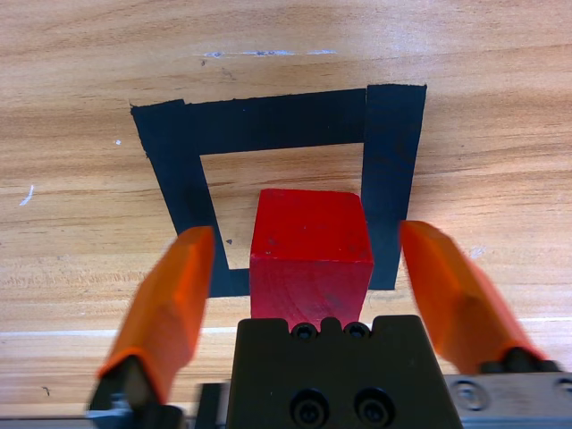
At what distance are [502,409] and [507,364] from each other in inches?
0.71

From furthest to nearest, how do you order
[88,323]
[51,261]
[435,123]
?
[88,323] → [51,261] → [435,123]

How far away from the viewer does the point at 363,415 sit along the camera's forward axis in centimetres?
6.3

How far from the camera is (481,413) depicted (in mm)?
65

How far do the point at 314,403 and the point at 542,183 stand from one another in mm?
131

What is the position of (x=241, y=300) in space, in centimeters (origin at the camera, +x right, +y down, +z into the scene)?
(-2.3, 4.4, 18.7)

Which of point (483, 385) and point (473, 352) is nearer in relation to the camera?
point (483, 385)

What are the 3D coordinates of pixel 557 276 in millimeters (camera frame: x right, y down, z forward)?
(132, 29, 169)

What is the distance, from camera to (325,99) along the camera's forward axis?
0.12m

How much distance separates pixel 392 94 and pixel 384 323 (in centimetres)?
7.8

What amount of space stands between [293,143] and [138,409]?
0.10m

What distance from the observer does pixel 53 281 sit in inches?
7.18

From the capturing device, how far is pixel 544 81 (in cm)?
11.4

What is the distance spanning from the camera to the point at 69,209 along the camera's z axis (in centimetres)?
15.3

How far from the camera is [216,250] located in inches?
6.50

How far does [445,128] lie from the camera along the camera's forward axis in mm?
125

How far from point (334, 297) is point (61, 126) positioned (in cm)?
11.8

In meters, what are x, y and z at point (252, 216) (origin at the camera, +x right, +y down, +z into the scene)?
(-0.014, 0.000, 0.152)

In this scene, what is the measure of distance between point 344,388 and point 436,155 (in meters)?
0.10

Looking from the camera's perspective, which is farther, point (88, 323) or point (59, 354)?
point (59, 354)

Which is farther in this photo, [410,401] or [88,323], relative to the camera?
[88,323]

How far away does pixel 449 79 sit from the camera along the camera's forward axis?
0.12 metres

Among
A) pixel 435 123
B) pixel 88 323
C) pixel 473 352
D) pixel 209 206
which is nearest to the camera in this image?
pixel 473 352
